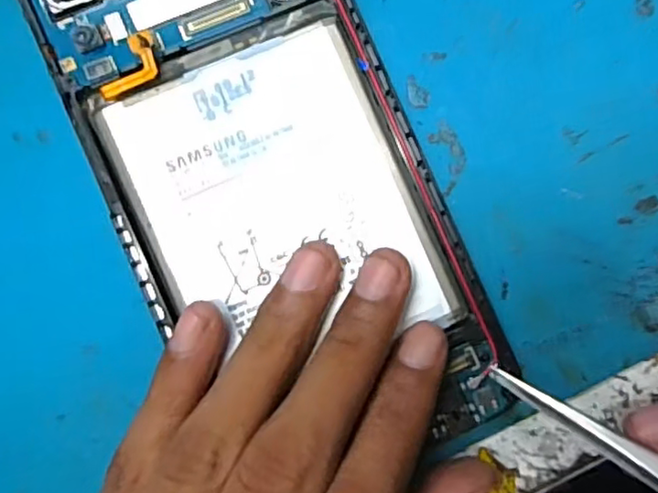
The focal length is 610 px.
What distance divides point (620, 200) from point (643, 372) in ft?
0.147

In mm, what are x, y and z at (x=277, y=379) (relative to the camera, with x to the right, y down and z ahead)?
(-9, 27, 135)

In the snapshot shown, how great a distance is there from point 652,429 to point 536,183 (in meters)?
0.063

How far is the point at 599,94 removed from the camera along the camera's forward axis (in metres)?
0.145

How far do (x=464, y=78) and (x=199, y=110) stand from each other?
0.065m

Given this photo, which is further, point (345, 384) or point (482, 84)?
point (482, 84)

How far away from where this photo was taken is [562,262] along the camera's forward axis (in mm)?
149

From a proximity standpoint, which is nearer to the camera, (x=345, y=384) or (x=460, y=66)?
(x=345, y=384)

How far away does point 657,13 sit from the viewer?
0.465 feet

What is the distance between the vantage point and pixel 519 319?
150 millimetres

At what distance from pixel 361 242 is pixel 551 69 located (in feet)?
0.222

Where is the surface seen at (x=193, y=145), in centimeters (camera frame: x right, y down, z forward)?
(-3.0, -2.4, 15.0)

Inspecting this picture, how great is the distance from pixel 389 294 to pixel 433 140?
0.139ft

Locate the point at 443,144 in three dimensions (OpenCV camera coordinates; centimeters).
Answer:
(3.0, -2.6, 15.1)

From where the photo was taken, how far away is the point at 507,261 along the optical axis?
0.150 metres

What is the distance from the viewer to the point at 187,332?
0.461ft

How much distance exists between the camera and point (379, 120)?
145 mm

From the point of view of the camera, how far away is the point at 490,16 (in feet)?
0.488

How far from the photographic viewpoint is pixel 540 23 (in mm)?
147

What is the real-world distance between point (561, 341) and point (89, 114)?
0.126 metres
